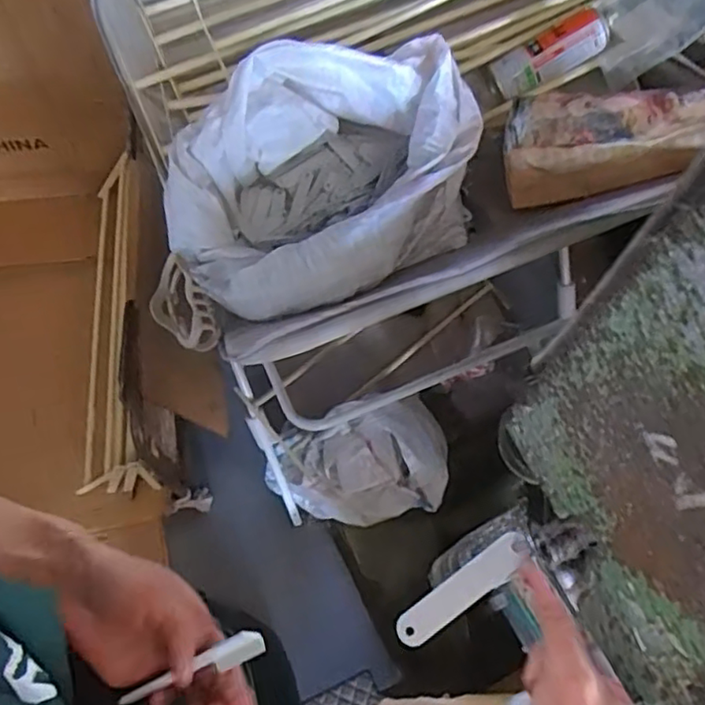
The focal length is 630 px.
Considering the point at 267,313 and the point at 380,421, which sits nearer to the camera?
the point at 267,313

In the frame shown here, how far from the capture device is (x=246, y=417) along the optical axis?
1.24 m

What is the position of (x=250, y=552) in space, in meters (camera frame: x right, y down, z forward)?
(-0.221, 0.427, 1.366)

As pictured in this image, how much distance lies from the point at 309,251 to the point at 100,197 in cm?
101.8

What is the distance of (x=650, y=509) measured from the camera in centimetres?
14.3

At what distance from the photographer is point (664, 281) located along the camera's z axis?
110mm

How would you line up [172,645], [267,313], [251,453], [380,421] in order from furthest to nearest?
[251,453], [380,421], [267,313], [172,645]

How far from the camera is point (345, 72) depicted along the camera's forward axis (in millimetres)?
697

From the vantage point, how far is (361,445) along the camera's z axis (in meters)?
1.12

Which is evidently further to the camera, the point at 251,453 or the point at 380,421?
the point at 251,453

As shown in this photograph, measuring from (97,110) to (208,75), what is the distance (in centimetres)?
56.3

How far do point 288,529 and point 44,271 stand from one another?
2.665ft

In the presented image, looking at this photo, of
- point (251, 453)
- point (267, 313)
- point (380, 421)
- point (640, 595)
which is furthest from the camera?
point (251, 453)

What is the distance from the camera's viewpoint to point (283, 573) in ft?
4.43

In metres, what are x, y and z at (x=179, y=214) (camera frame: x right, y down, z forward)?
(-0.202, -0.161, 0.715)

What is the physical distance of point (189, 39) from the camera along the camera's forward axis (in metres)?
0.88

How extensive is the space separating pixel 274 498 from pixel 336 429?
30.3cm

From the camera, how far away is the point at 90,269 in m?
1.42

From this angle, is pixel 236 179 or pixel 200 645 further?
pixel 236 179

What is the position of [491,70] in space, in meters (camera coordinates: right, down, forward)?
(0.201, -0.408, 0.889)

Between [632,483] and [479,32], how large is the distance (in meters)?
0.91

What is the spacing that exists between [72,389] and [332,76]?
3.740ft

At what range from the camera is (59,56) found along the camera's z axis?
1199 millimetres
